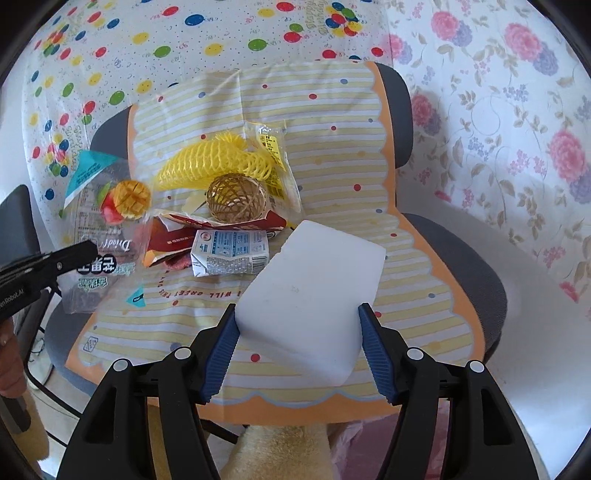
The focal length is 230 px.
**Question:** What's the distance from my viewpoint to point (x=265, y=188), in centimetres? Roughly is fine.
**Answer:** 34 centimetres

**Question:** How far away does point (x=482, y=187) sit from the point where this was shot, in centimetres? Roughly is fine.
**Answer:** 44 centimetres

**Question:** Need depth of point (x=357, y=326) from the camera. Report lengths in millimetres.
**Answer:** 108 millimetres

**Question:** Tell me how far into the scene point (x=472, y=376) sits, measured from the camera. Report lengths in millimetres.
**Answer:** 53 millimetres

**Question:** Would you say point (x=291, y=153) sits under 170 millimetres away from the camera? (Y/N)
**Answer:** N

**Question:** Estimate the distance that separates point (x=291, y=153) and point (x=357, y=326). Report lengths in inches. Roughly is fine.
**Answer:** 15 inches

